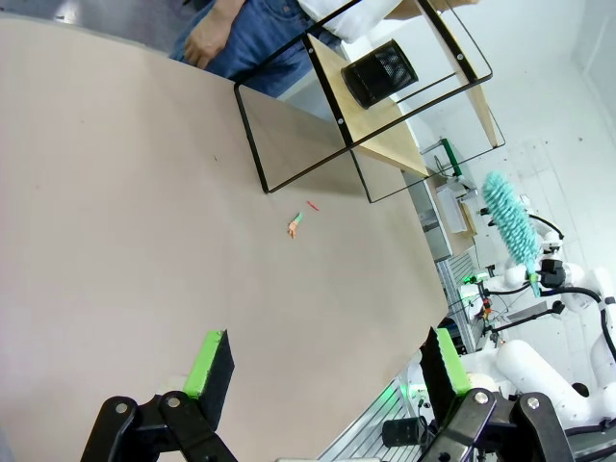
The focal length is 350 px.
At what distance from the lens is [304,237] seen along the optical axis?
24.03 inches

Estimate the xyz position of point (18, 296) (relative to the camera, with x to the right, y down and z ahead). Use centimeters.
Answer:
(-24.7, 4.0, 21.2)

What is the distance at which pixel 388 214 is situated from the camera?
1.032m

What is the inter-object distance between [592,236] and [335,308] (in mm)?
3191

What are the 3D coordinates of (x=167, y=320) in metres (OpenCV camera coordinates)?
(-0.153, 0.074, 0.334)

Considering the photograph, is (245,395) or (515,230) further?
(515,230)

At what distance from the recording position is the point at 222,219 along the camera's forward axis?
0.458 metres

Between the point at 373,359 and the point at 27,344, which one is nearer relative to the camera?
the point at 27,344

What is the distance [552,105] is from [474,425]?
367.2cm

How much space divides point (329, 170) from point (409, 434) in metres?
0.739

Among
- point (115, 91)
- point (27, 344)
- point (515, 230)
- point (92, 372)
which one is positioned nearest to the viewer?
point (27, 344)

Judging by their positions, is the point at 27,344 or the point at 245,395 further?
the point at 245,395

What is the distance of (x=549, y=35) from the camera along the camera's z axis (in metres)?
2.157

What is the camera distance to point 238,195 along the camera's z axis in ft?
1.650

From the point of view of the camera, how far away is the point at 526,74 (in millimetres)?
2690

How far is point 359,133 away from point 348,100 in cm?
6.0

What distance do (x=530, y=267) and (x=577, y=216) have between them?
101.52 inches

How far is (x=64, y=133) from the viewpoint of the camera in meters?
0.295

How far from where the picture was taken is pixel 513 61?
8.125 ft

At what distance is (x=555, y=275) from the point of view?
0.844 meters

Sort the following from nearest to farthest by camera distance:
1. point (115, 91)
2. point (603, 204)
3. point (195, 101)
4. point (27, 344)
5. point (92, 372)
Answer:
point (27, 344)
point (92, 372)
point (115, 91)
point (195, 101)
point (603, 204)

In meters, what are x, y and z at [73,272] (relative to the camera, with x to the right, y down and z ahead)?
(-0.221, 0.022, 0.265)

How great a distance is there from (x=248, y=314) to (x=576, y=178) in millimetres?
3373
